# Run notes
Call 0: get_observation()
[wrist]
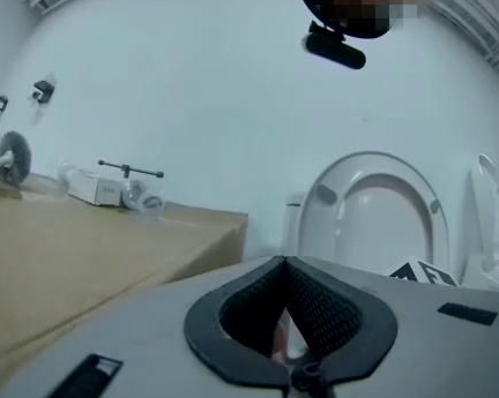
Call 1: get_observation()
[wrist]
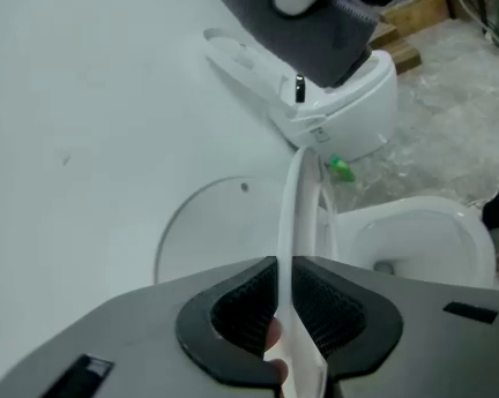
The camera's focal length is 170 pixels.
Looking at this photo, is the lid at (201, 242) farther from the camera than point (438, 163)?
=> Nope
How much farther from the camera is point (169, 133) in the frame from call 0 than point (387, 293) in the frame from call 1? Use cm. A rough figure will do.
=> 48
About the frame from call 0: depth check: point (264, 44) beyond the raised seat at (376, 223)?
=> Yep
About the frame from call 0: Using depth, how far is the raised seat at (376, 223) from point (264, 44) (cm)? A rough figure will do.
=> 75
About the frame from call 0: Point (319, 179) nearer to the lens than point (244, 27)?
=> Yep
